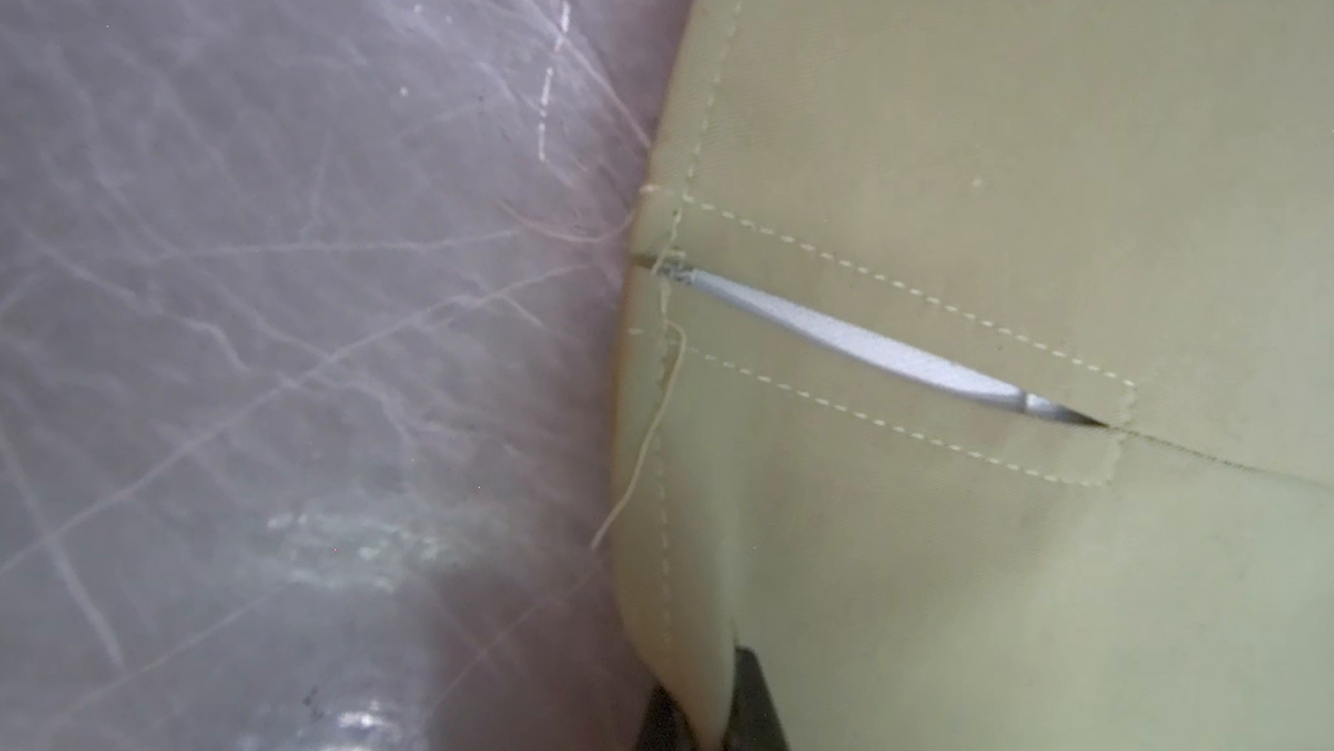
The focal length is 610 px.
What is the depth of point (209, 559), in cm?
8.5
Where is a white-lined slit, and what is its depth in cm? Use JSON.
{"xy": [881, 359], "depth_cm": 9.8}
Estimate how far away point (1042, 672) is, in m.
0.101
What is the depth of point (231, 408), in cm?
8.6
